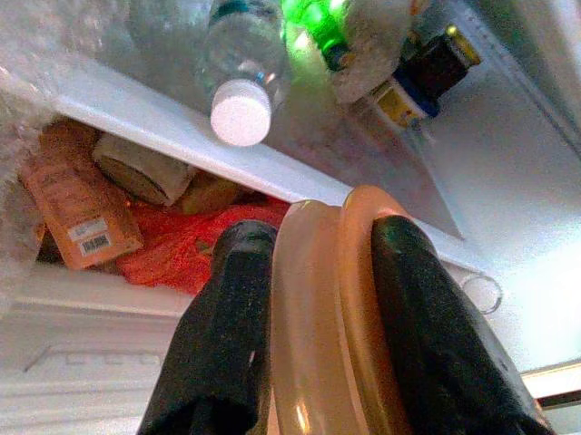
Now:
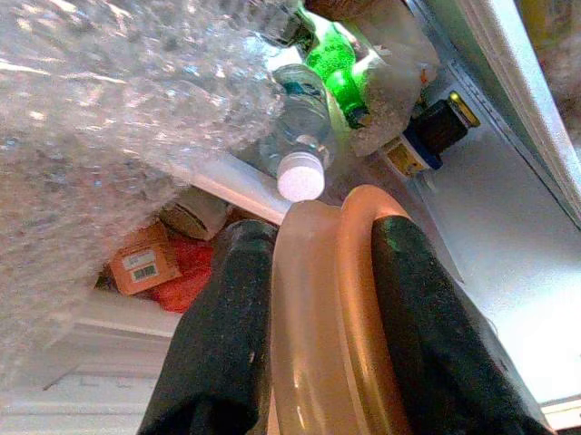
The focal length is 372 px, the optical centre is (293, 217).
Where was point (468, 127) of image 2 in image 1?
[469, 65]
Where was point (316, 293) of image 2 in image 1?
moved
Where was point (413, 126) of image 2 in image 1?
[405, 67]
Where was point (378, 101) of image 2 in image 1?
[360, 37]
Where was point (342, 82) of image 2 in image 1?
[319, 15]
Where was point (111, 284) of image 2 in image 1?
[56, 257]
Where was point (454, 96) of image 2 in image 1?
[451, 30]
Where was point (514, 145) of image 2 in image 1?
[521, 83]
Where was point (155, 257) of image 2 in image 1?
[107, 226]
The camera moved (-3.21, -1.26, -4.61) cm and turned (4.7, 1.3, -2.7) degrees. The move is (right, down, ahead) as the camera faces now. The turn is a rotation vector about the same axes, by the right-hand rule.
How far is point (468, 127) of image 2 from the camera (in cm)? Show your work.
In image 1: (469, 65)
Lens distortion: small
Corrected for the turn = (469, 65) rotated by (-4.7, -1.3, 2.7) degrees = (460, 109)
Disparity in y = 109 - 127 = -18 px
Pixels from centre = 109 - 217 = -108 px
Depth = (focal length * move down - pixels from centre * move ahead) / disparity = (372 * (-1.26) - (-108) * (-4.61)) / (-18) = (-468.72 - 497.88) / (-18) = -966.6 / (-18) = 53.7 cm
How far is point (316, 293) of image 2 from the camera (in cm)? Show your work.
In image 1: it moved, so can't triangulate
Estimated depth ≈ 7.5 cm
